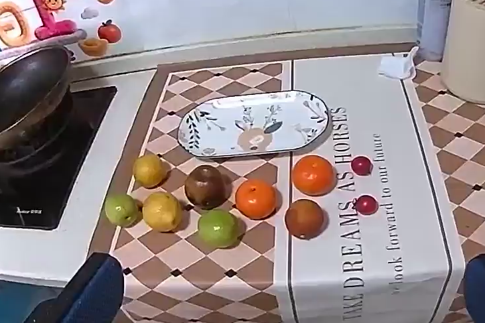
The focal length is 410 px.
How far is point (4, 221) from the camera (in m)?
0.654
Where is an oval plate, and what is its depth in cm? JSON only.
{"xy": [264, 123], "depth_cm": 75.9}
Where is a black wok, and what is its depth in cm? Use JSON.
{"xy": [21, 97], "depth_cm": 81.2}
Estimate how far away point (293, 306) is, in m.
0.572
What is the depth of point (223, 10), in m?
0.870
